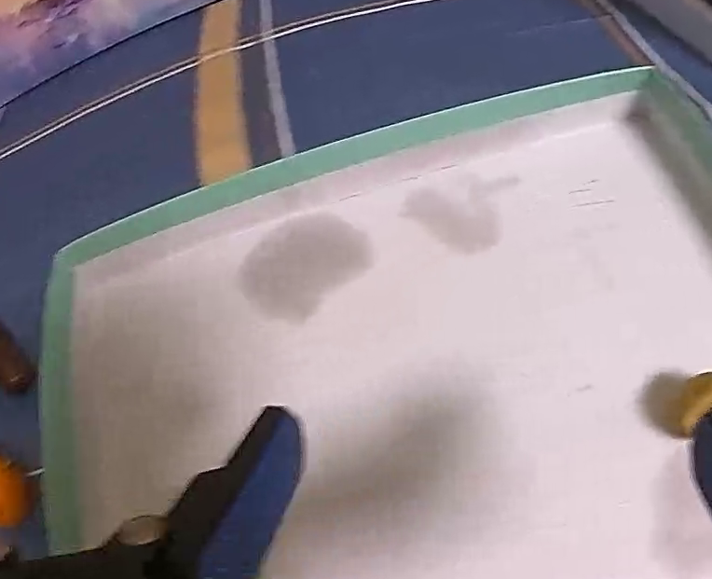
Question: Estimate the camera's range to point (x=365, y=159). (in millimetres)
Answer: Around 243 millimetres.

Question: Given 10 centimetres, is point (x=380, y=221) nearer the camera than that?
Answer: No.

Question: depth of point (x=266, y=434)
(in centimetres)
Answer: Around 10 centimetres.

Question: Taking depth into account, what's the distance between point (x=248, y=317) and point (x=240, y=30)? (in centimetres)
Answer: Around 21 centimetres.

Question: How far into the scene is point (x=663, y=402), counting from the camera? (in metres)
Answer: Around 0.18 metres.

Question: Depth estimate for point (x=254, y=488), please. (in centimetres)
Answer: Around 9 centimetres.

